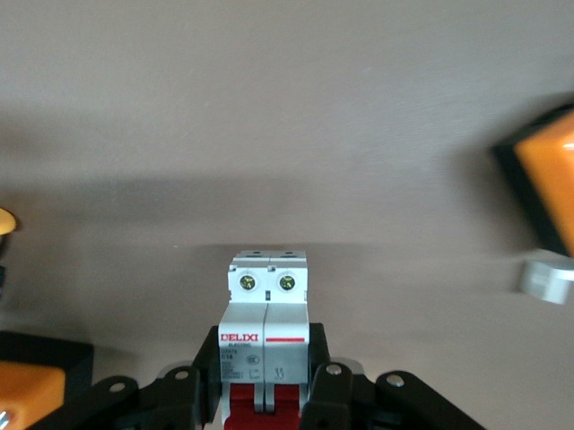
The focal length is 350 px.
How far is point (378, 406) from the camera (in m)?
0.105
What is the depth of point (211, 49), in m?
0.205
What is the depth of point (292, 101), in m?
0.208
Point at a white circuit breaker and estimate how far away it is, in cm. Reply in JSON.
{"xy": [264, 326], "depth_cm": 14.3}
